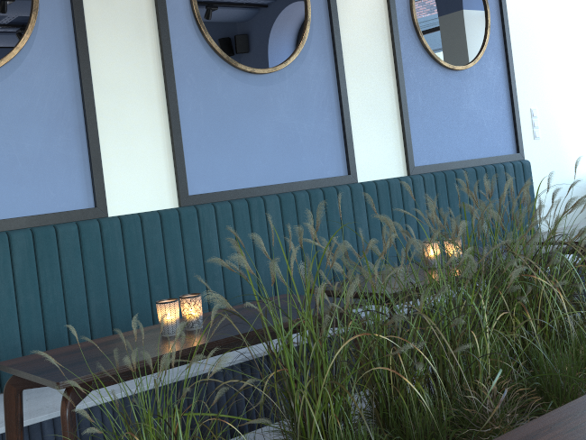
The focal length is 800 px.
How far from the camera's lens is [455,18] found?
5.67 m

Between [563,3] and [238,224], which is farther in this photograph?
[563,3]

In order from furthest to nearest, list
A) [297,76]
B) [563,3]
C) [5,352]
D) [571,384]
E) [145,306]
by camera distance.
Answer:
[563,3], [297,76], [145,306], [5,352], [571,384]

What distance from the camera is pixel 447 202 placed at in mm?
5439

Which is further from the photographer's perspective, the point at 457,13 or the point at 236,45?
the point at 457,13

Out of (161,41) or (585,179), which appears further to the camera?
(585,179)

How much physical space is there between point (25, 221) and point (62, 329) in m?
0.52

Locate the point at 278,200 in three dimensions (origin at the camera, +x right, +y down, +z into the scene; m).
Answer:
(-0.08, -0.11, 4.51)

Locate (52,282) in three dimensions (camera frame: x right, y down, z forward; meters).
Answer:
(-1.10, 0.29, 3.64)

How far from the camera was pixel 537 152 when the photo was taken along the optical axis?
6271mm

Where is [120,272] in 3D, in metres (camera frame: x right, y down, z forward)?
(-0.84, 0.25, 3.86)

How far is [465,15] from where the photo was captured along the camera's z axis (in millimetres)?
5746

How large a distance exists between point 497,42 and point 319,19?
1.79 metres

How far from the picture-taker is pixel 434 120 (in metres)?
5.51

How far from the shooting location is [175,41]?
13.7 ft

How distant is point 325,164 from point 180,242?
117cm

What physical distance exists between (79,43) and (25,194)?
78cm

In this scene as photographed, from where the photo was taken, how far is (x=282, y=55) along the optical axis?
183 inches

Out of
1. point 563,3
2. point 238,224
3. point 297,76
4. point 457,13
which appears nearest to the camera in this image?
point 238,224

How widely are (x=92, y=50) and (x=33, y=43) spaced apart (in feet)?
0.98

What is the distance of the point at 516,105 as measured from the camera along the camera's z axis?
6.07 metres

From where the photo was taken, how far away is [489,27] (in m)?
5.89

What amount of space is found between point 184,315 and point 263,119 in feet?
6.51
